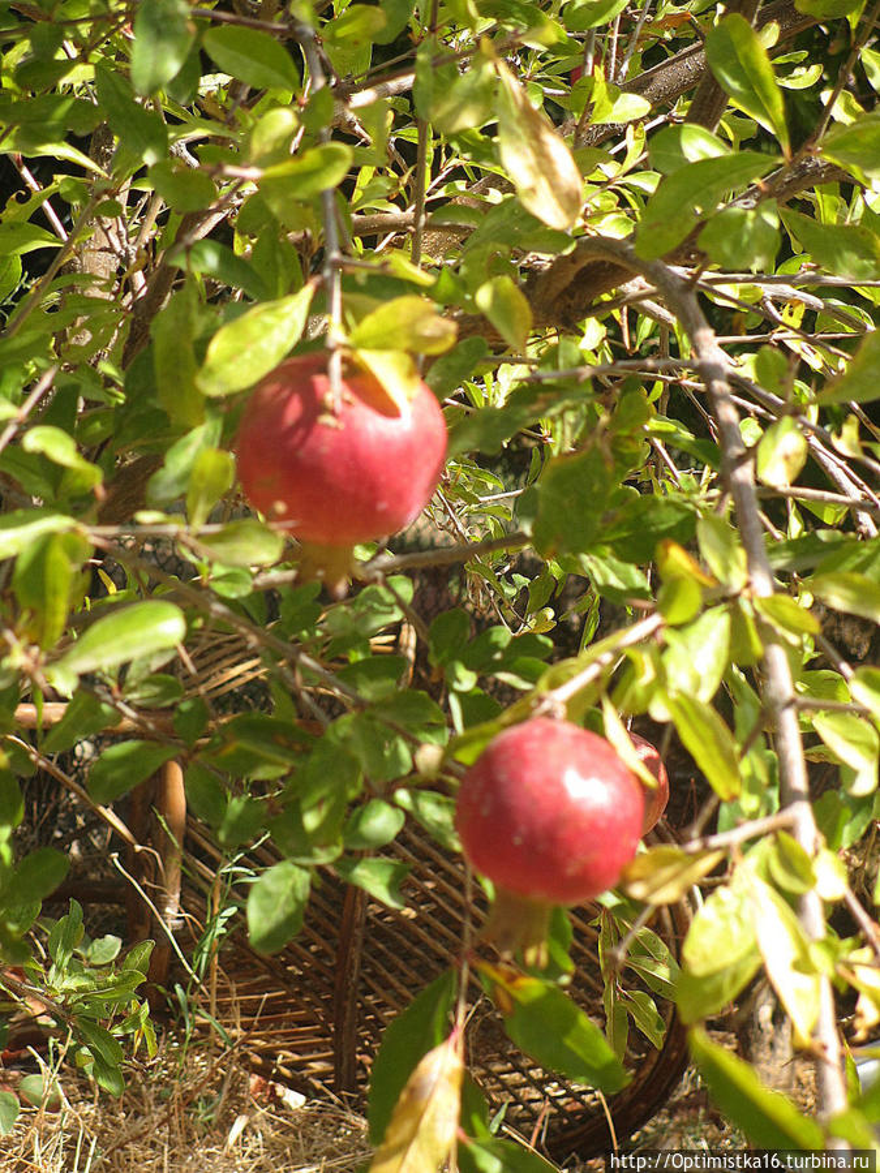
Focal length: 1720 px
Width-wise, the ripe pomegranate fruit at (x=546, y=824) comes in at 8.1 cm.
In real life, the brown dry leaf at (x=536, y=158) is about 7.4 cm long.
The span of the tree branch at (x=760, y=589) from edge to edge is 1.5 cm.
